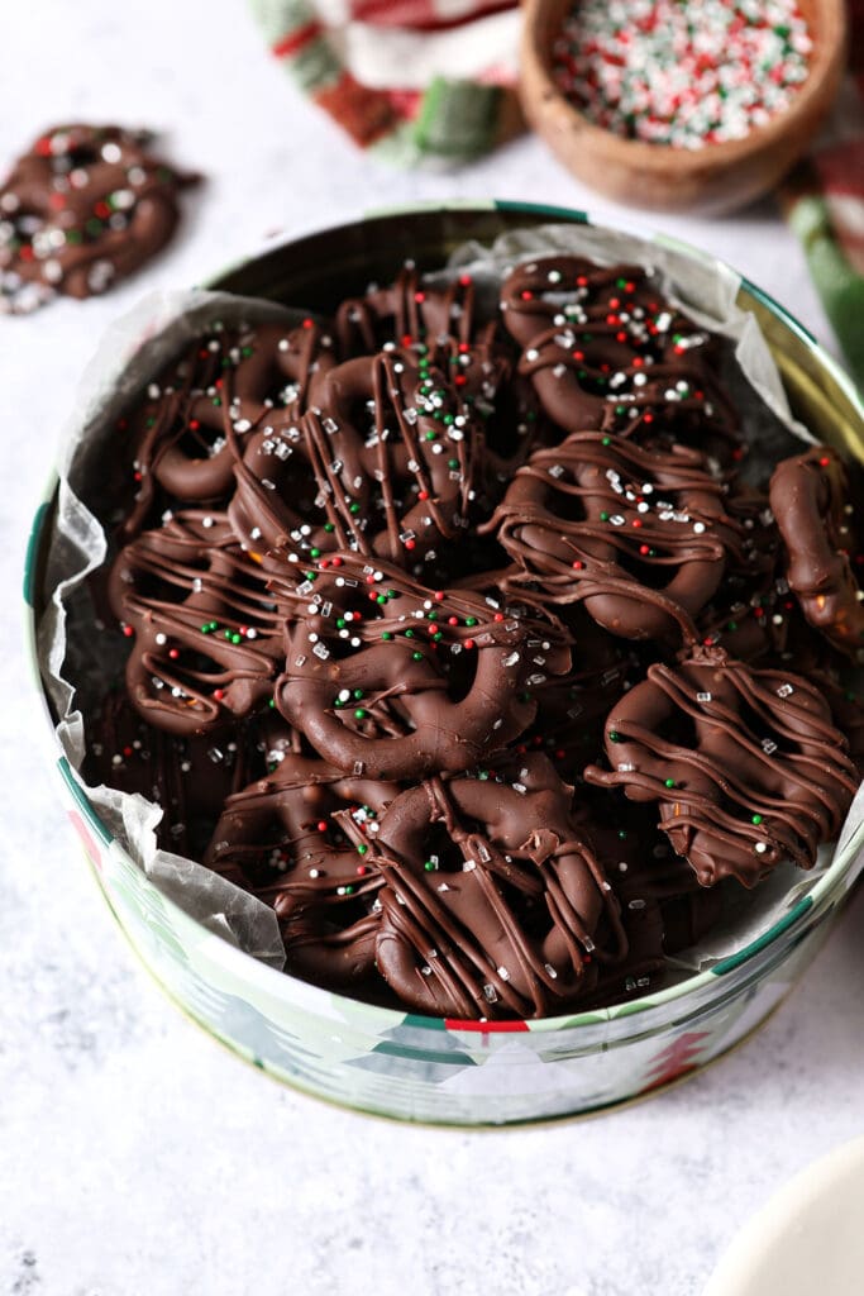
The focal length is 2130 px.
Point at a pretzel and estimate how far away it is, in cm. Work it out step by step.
Pixel: (409, 672)
Edge pixels: (286, 662), (563, 670)
Size in the image = √((563 - 286)² + (670 - 662)²) = 277 px
Actual size ≈ 6.2 cm
Depth = focal length · actual size / size in the image = 2130 · 6.2 / 277 = 47.7 cm
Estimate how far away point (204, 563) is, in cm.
51.7
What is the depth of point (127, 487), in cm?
54.7
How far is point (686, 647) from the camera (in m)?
0.495
